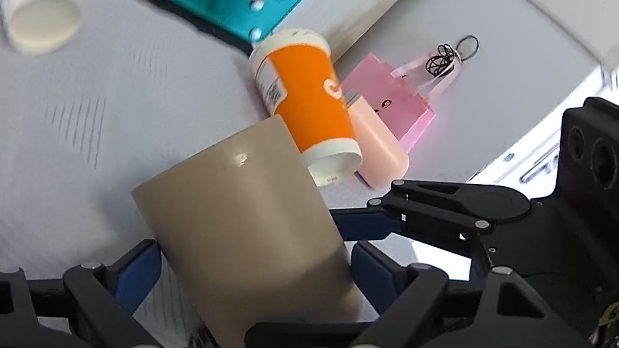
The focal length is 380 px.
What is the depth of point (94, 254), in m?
0.165
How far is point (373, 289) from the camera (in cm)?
12.5
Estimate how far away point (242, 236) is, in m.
0.128
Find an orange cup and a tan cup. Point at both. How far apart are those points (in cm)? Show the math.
Orange cup: pixel (291, 65), depth: about 33.7 cm
Tan cup: pixel (238, 219), depth: about 12.8 cm
Gap across the image: about 11.4 cm
Depth gap = 33.7 - 12.8 = 20.9 cm
Straight-line distance = sqrt(gap across the image^2 + depth gap^2) = sqrt(11.4^2 + 20.9^2) = 23.8 cm
